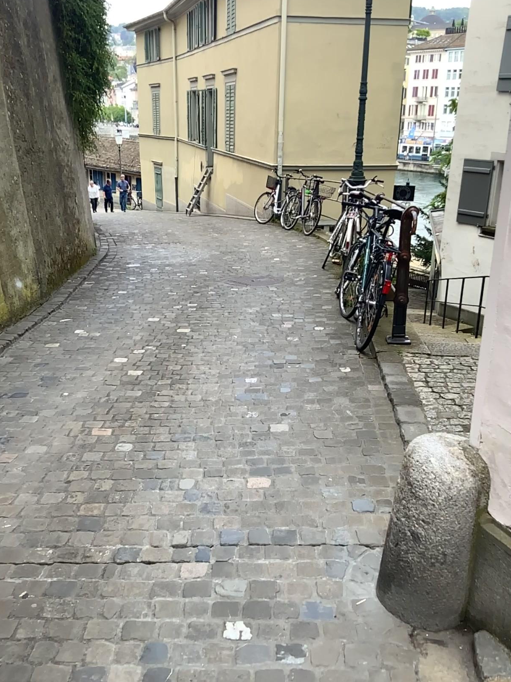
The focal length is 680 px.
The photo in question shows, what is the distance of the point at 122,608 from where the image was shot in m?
2.15

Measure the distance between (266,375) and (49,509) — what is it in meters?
1.93

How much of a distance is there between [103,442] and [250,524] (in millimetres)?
1107

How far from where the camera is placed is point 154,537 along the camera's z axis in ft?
8.32

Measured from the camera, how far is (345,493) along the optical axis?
9.29 feet

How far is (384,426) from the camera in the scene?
3.52 meters

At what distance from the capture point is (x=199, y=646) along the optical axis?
1981 millimetres

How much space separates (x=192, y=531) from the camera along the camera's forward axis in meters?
2.57

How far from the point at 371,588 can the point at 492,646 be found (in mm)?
405

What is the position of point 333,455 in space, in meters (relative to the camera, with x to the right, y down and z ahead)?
(0.37, 0.54, 3.20)

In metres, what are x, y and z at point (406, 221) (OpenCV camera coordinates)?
(1.05, -0.83, 4.73)

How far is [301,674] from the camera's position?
187cm

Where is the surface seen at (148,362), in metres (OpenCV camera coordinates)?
(-0.75, 0.15, 4.69)

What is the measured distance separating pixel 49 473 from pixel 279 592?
1.34 meters

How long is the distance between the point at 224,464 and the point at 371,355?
186 centimetres

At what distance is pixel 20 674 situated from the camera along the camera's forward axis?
1879 mm

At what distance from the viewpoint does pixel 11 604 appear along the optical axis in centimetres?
217
